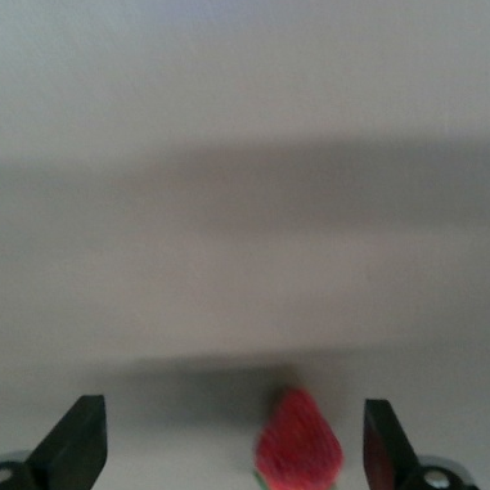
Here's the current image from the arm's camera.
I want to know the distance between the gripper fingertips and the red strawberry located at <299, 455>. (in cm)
3 cm
